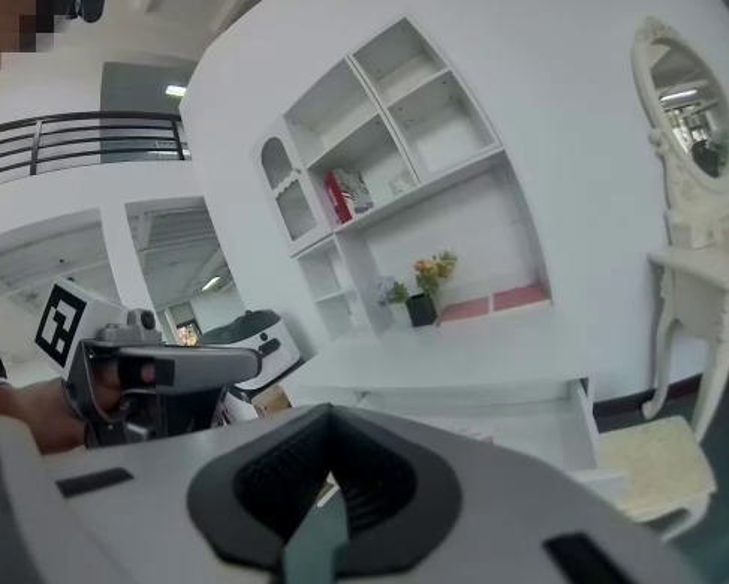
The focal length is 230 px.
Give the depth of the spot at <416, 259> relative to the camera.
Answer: 107.6 cm
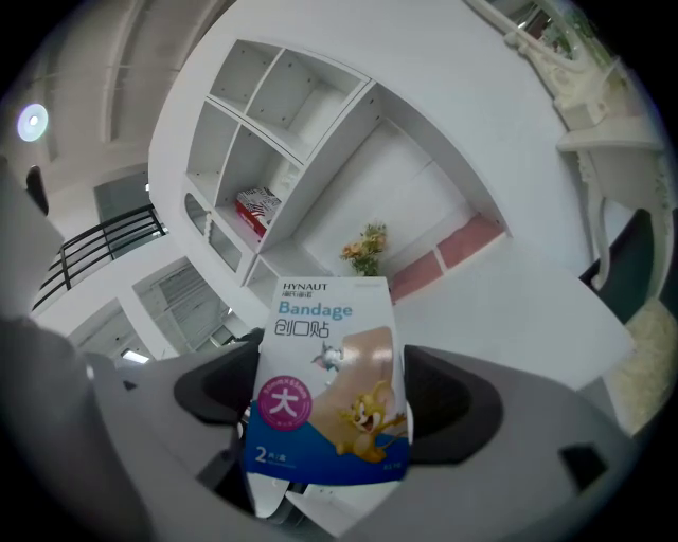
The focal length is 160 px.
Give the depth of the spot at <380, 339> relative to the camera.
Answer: 9.5 cm
